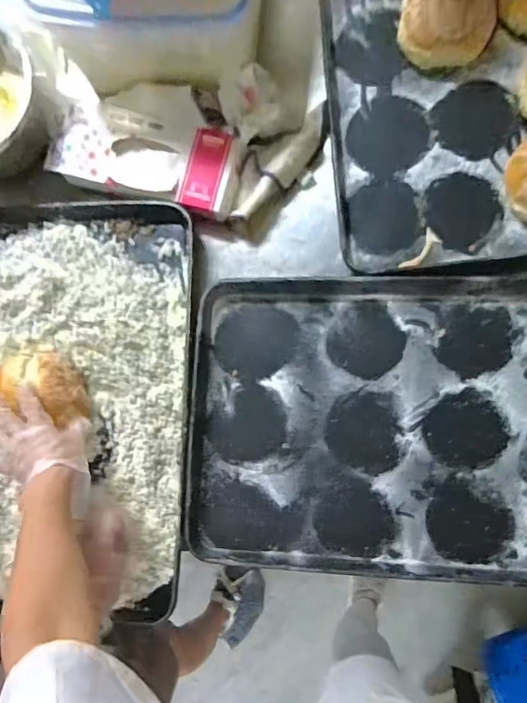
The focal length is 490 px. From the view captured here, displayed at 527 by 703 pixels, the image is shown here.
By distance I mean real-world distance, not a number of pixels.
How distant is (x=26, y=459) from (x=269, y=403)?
320mm

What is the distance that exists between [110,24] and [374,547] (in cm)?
74.6

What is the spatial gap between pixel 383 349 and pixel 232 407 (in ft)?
0.743

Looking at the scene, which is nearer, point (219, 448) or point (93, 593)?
point (93, 593)

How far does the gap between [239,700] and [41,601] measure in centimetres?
113.1

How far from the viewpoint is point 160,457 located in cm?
67.5

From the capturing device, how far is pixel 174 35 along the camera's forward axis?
720mm

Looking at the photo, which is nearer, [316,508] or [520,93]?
[316,508]

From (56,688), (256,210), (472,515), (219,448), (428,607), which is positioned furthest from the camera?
(428,607)

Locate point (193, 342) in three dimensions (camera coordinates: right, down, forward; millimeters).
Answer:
(-94, -1, 702)

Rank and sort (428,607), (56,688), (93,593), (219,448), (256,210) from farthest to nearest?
(428,607) > (256,210) > (219,448) > (93,593) > (56,688)

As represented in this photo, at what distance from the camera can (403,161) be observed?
2.458 ft

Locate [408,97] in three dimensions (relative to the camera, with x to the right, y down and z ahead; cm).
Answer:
(20.9, -34.1, 76.9)

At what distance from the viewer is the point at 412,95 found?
770 mm

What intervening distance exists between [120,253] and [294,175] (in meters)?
0.276

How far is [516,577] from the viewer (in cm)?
56.0

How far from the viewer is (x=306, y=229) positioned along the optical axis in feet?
2.459

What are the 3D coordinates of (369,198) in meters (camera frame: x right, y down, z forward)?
(0.155, -0.202, 0.748)

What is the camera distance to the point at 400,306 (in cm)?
69.5

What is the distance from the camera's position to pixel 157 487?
2.177 ft

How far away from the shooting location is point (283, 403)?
2.261 feet

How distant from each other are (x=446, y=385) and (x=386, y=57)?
48.4 cm

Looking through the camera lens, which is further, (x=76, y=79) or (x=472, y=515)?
(x=76, y=79)
